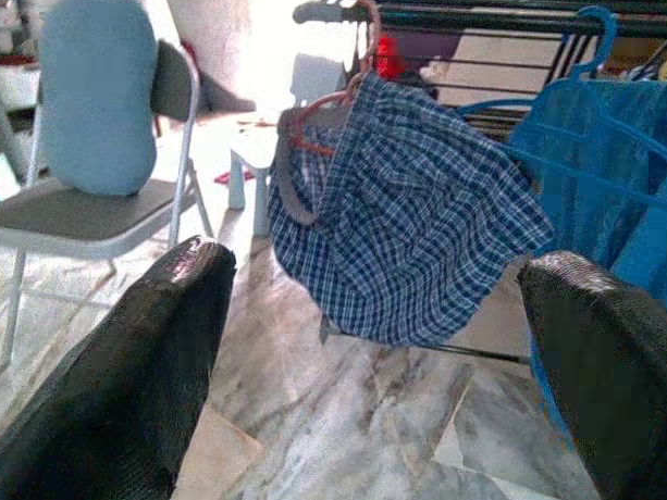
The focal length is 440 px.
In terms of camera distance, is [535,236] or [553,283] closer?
[553,283]

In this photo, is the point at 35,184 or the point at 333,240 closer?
the point at 333,240

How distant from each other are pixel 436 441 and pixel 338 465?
21.7 centimetres

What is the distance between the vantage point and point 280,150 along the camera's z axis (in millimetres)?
664

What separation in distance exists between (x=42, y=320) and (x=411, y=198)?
1.113m

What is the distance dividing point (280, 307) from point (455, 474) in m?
0.625

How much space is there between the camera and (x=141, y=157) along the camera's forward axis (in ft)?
3.156

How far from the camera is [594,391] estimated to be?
0.077 m

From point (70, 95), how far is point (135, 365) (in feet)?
3.606

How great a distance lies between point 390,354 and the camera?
3.733 feet

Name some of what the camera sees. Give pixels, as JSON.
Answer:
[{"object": "pink hanger", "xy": [326, 100]}]

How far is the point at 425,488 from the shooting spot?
0.851 m

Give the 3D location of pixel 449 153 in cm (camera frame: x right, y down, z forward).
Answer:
(12.2, -10.1, 46.1)

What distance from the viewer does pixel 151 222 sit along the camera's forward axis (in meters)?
0.915

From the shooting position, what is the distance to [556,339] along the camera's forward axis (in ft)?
0.291

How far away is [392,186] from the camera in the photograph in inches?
21.29

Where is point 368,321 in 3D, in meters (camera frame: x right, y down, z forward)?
(0.051, 0.106, 0.653)

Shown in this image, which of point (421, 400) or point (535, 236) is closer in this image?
point (535, 236)
